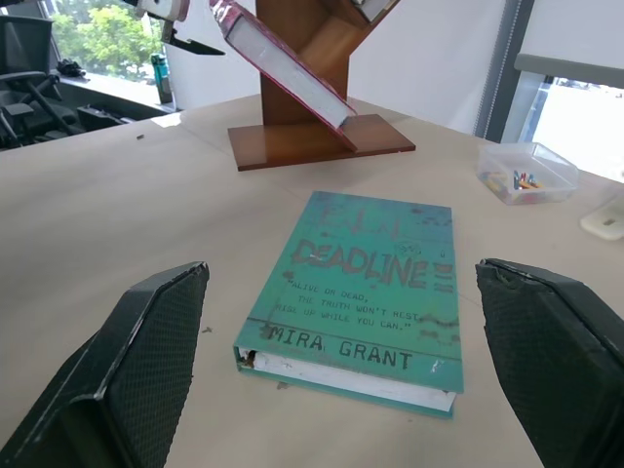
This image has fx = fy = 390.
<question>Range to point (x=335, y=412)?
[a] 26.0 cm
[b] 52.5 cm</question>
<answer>[a]</answer>
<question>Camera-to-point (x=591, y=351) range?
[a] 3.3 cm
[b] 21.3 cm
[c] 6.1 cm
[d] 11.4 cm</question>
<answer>[c]</answer>
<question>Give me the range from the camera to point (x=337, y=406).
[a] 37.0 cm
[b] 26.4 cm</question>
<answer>[b]</answer>
